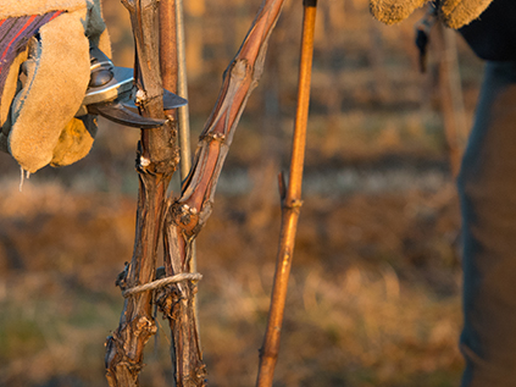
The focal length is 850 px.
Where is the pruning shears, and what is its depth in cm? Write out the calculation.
Position in the image: (120, 94)
Endpoints: (89, 78), (165, 121)
Size in the image = √((165 − 89)² + (121 − 78)²) = 87 px
Physical size ≈ 5.5 cm
Distance from the camera = focal length × physical size ÷ size in the image = 850 × 5.5 ÷ 87 = 53.7 cm
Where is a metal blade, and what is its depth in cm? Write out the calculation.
Position in the image: (125, 115)
Endpoints: (89, 105), (165, 122)
Size in the image = √((165 − 89)² + (122 − 105)²) = 78 px
Physical size ≈ 4.7 cm
Distance from the camera = focal length × physical size ÷ size in the image = 850 × 4.7 ÷ 78 = 51.2 cm
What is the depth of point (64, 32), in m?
0.541
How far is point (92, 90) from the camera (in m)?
0.536
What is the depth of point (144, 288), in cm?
51.8
